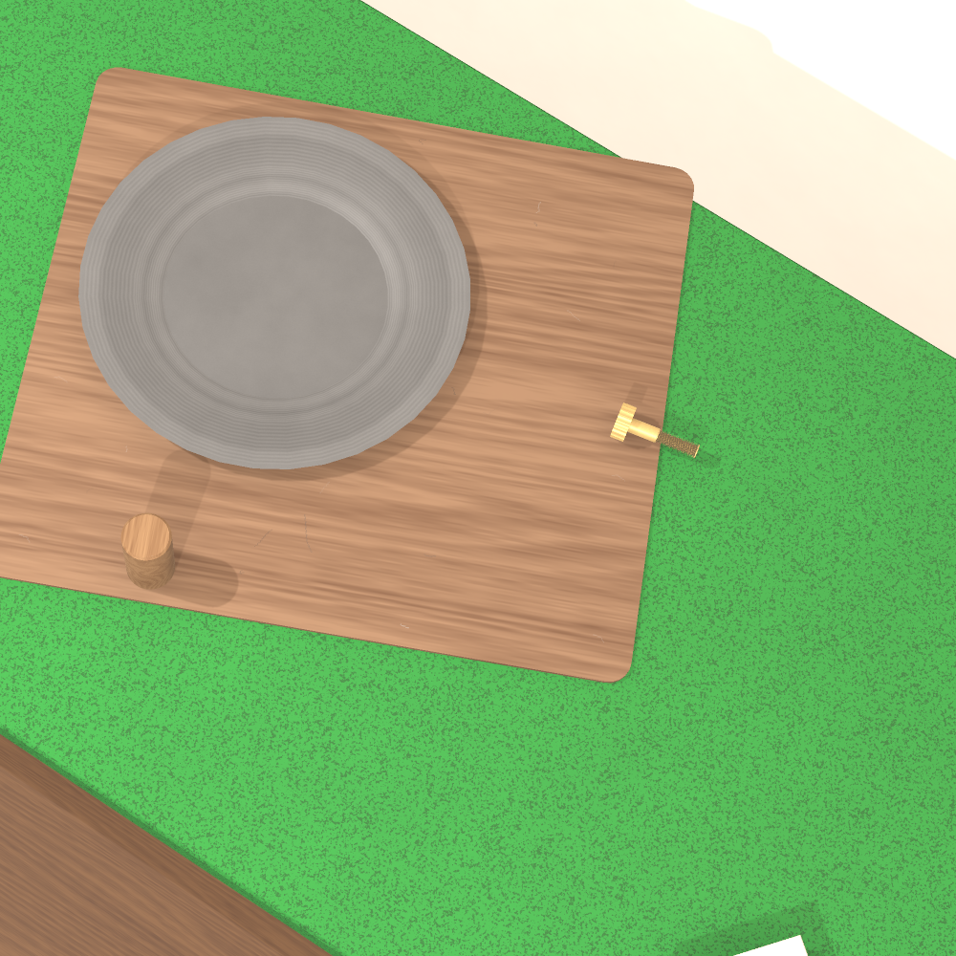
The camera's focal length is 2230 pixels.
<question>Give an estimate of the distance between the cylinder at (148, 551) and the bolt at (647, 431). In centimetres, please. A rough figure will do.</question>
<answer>~33 centimetres</answer>
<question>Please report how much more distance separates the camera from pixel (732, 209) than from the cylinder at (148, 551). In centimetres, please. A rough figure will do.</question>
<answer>~69 centimetres</answer>
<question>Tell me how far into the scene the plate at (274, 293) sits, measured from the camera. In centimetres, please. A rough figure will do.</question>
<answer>~147 centimetres</answer>
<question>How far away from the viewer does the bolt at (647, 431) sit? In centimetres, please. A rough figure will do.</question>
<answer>~144 centimetres</answer>
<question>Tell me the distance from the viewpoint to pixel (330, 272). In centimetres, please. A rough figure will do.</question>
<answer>~148 centimetres</answer>
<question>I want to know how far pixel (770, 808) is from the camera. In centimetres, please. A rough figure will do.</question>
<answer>~138 centimetres</answer>
